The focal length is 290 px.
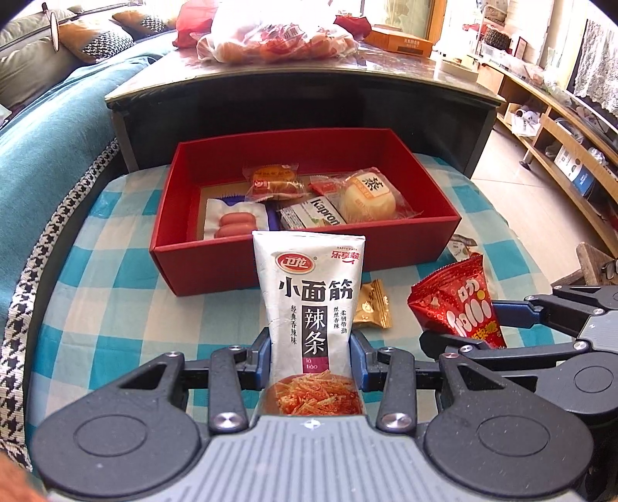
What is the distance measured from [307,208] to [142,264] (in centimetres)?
19.2

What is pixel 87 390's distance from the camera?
0.184 metres

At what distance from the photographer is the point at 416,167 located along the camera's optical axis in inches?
11.90

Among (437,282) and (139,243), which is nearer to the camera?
(437,282)

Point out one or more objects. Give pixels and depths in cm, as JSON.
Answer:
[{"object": "Kapron wafer bar", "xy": [313, 217], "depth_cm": 30.1}, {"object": "dark coffee table", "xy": [309, 100], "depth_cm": 34.3}, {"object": "white latiao spicy-strip packet", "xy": [311, 304], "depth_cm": 14.6}, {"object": "wrapped round bun", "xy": [367, 197], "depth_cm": 27.6}, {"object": "gold foil sachet", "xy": [372, 304], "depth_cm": 25.7}, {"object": "wrapped brown pastry", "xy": [274, 181], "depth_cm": 30.8}]

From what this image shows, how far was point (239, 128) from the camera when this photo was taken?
1.191ft

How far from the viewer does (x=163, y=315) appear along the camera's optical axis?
0.789 feet

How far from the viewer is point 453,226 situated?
0.253 m

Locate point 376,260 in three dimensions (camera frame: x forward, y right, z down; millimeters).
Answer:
(273, 63, -7)

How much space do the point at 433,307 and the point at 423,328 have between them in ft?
0.048

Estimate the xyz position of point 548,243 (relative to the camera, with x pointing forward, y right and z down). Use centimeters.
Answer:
(73.3, 81.3, -8.7)

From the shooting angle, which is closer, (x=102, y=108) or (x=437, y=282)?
(x=437, y=282)

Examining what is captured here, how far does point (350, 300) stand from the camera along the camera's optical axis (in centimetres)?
15.0

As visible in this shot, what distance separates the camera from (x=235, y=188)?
0.353 metres

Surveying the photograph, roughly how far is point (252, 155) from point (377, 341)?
0.266 metres

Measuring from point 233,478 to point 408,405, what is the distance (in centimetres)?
4.6

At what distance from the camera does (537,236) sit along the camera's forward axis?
747 mm
